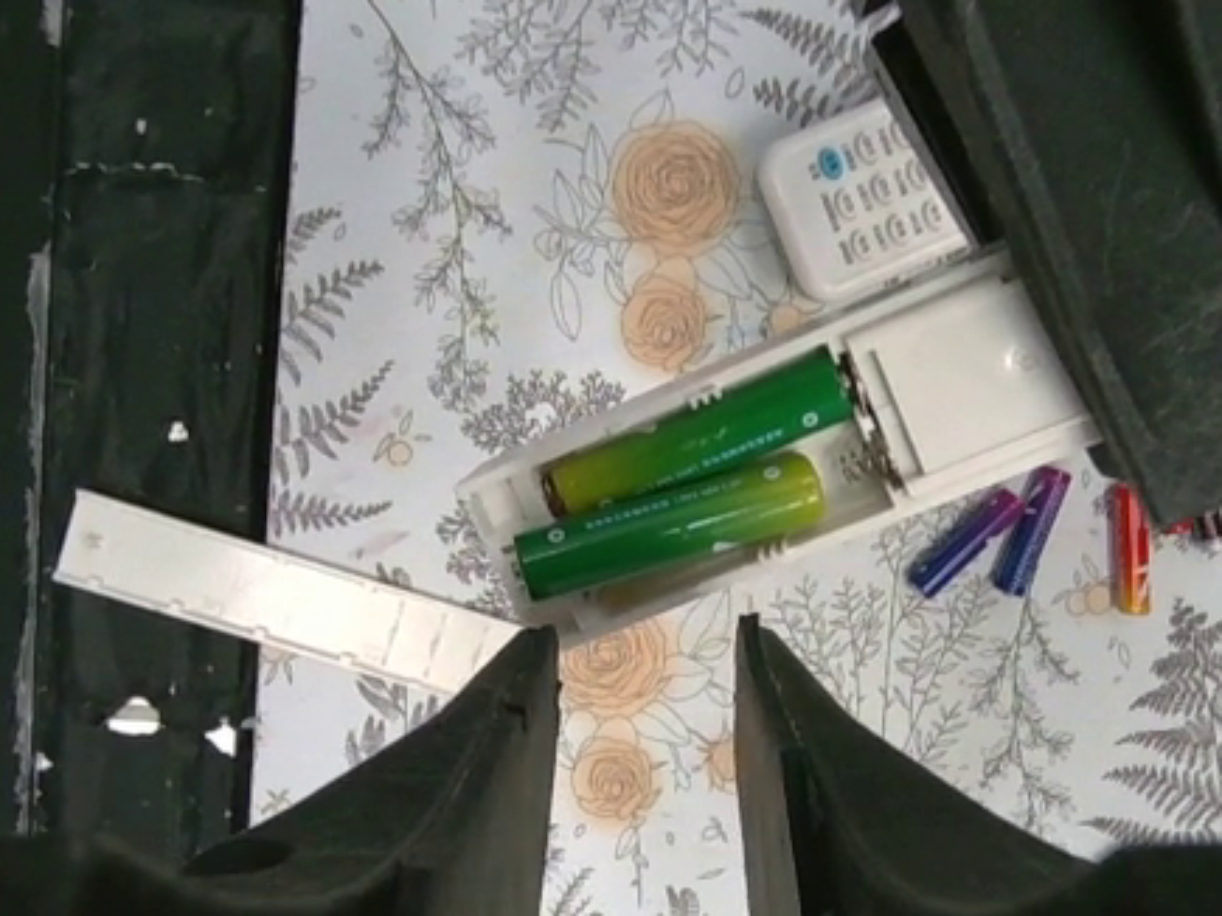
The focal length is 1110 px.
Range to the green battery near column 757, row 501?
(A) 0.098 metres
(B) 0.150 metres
(B)
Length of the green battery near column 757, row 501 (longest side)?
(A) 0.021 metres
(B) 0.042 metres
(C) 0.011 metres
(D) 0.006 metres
(B)
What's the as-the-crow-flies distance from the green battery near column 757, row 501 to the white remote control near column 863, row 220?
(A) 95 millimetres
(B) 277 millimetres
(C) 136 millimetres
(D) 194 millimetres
(D)
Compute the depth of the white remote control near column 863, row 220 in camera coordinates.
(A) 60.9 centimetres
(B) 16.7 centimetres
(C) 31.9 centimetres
(C)
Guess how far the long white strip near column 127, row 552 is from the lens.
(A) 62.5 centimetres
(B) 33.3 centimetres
(B)
